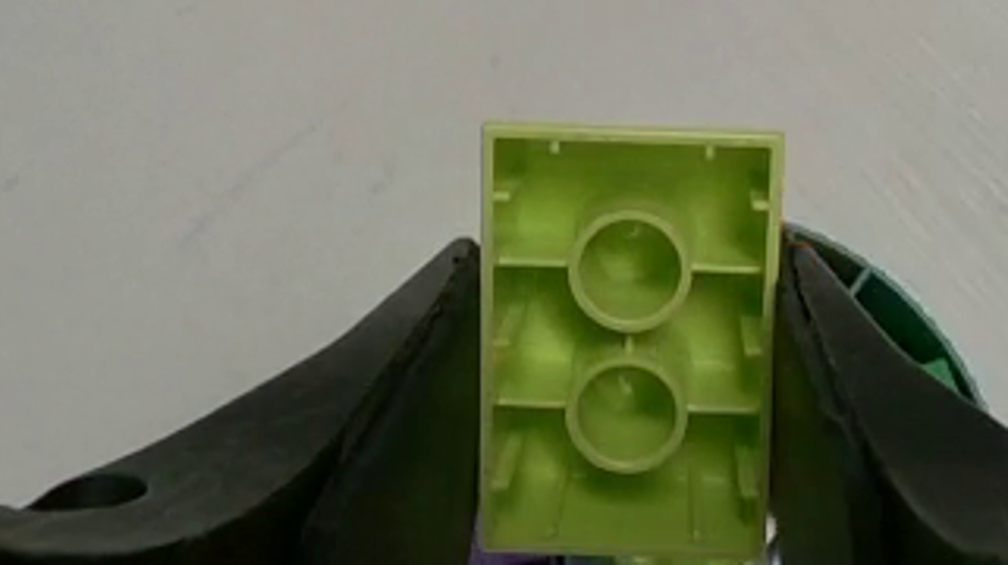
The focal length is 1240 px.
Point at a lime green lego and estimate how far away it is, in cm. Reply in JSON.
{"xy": [632, 243], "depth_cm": 13.4}
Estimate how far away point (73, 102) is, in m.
0.42
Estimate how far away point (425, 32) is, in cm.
43.2
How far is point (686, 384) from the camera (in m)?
0.13
